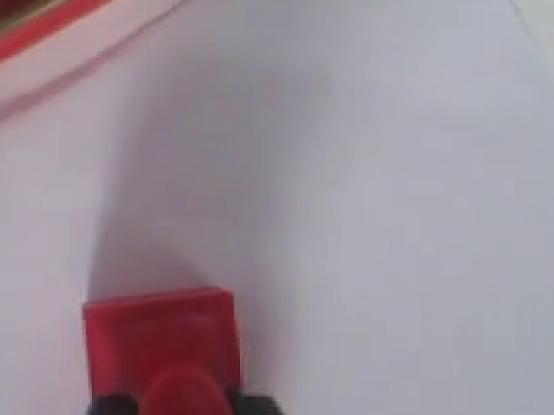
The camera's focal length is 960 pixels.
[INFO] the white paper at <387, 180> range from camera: 0.153 metres.
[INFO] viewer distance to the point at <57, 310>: 0.143 metres.
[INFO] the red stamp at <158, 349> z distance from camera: 0.129 metres.
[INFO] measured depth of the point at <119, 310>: 0.132 metres.
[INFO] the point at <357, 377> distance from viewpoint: 0.152 metres.
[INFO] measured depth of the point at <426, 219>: 0.154 metres.
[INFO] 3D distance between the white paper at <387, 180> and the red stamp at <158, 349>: 0.047 metres.
